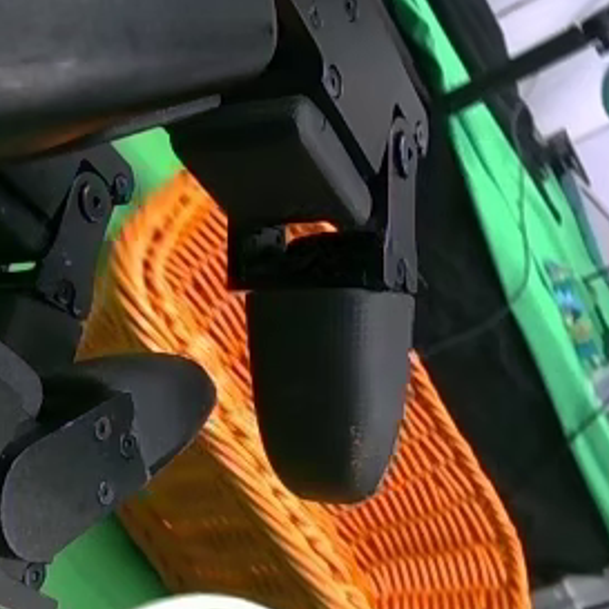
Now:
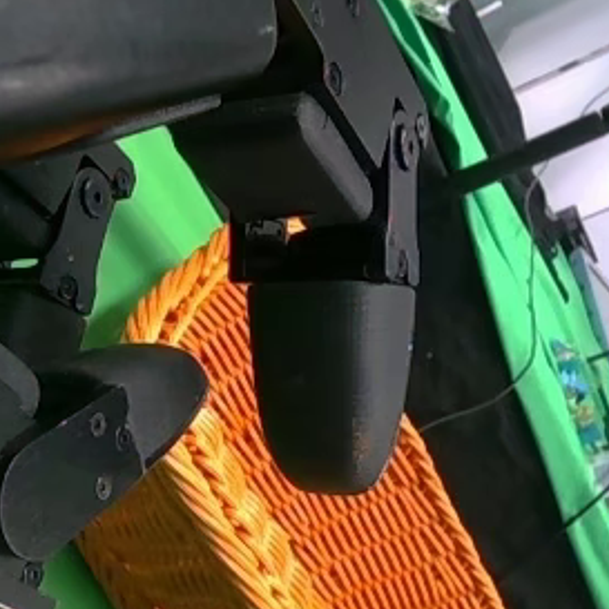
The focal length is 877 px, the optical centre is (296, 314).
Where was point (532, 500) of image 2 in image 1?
[533, 419]
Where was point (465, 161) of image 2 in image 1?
[448, 84]
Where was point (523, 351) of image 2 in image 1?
[516, 272]
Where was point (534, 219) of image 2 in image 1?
[522, 143]
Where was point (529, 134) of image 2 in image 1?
[512, 53]
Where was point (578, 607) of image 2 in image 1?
[585, 520]
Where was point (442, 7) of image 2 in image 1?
out of view
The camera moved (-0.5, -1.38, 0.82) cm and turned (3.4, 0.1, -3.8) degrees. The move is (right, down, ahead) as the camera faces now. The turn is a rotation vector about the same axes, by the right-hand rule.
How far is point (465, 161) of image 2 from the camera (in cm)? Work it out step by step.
Match in image 1: (448, 84)
Lens distortion: small
Corrected for the turn = (448, 84) rotated by (-3.4, -0.1, 3.8) degrees = (457, 149)
Parallax in y = 149 - 161 = -12 px
Pixels from centre = 149 - 314 = -165 px
Depth = (focal length * move down - pixels from centre * move ahead) / parallax = (877 * (-1.38) - (-165) * 0.82) / (-12) = (-1210.26 - (-135.3)) / (-12) = -1074.96 / (-12) = 89.6 cm
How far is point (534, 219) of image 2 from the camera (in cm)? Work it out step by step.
Match in image 1: (522, 143)
Lens distortion: small
Corrected for the turn = (522, 143) rotated by (-3.4, -0.1, 3.8) degrees = (527, 212)
Parallax in x = 527 - 534 = -7 px, too small to triangulate
Depth by eye: about 119.5 cm
